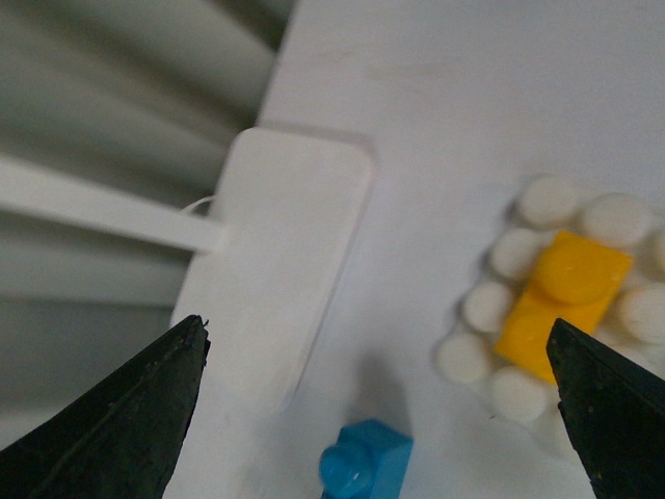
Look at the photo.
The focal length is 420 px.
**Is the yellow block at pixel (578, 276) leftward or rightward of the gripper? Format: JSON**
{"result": "right"}

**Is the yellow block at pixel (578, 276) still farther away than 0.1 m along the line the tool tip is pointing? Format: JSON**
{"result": false}

